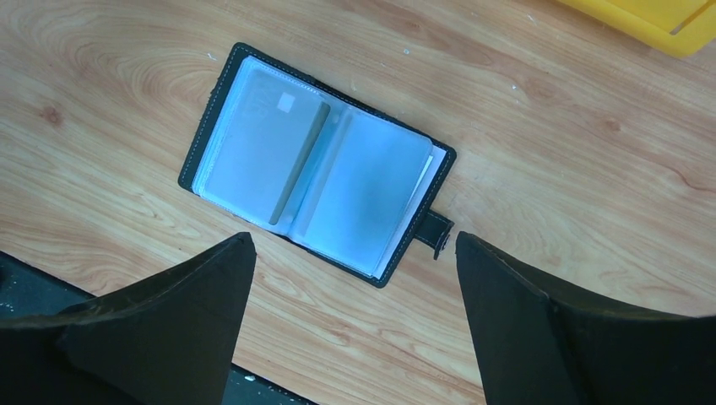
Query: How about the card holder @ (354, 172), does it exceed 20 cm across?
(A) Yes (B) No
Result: (B)
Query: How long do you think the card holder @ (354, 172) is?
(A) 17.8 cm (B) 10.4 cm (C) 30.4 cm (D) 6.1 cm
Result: (A)
